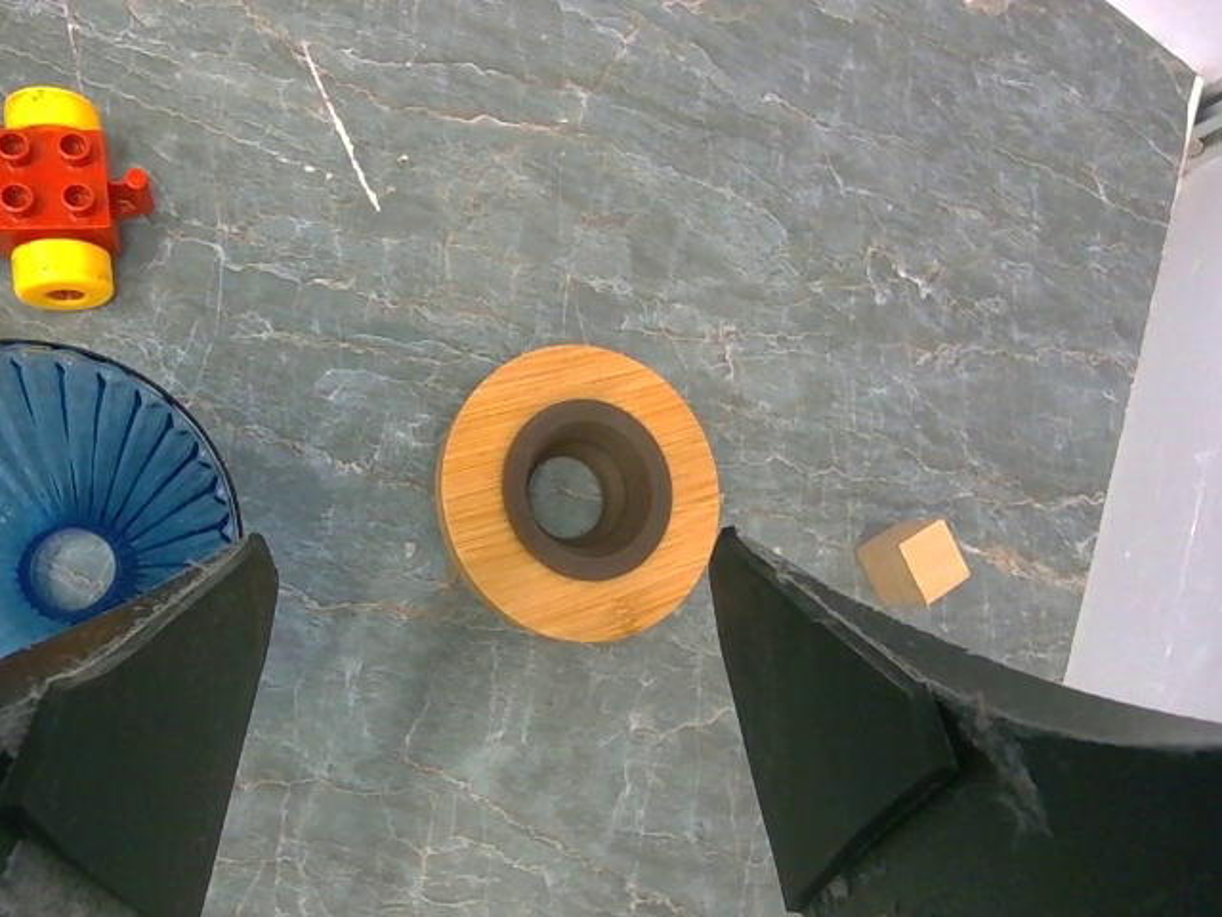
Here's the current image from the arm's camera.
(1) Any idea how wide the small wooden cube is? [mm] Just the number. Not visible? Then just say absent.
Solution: 35
